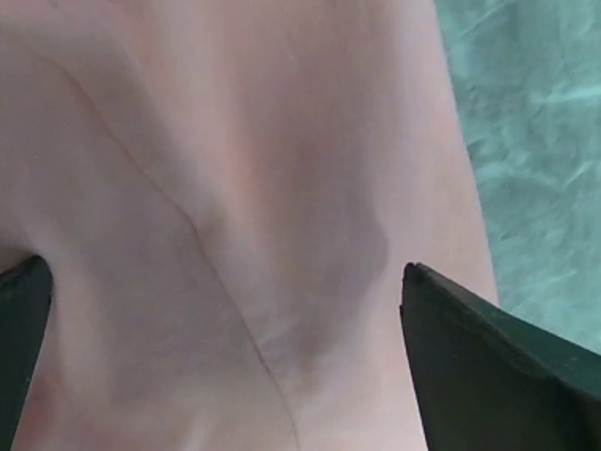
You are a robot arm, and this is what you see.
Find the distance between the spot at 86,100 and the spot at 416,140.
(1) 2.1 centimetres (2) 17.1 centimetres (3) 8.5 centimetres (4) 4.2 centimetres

3

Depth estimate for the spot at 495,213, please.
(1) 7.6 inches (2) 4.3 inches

1

